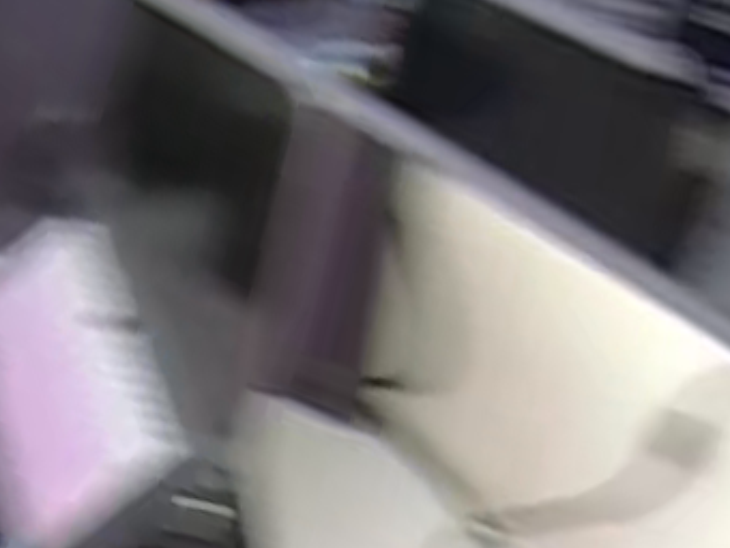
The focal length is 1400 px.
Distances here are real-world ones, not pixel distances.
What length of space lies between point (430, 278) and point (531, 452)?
17.1 centimetres

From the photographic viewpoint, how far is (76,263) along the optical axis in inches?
37.13

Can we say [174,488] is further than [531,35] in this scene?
Yes

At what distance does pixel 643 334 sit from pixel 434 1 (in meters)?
0.43

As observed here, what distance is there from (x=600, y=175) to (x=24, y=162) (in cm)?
64.7

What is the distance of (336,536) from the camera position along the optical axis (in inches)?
37.85

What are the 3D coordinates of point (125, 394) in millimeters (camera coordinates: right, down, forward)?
(-142, 71, 829)

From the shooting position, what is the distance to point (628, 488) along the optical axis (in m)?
0.88

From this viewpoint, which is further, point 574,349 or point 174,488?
point 574,349

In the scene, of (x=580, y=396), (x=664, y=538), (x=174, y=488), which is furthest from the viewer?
(x=580, y=396)

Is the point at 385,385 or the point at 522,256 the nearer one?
the point at 522,256

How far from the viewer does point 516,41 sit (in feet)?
1.55

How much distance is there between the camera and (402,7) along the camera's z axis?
552 millimetres

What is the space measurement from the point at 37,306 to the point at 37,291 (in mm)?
20

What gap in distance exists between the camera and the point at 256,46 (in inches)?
22.38

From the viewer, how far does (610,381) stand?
0.94 meters

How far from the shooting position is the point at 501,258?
901 mm

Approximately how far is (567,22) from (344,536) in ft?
1.95

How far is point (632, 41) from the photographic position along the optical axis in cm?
40.9

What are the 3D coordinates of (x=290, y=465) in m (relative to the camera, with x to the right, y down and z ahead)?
(-0.054, 0.139, 1.026)

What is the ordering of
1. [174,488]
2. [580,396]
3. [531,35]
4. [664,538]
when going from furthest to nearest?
[580,396] > [664,538] > [174,488] > [531,35]

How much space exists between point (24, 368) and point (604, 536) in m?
0.39

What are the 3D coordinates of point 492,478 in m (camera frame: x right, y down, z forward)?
(0.098, 0.157, 1.088)
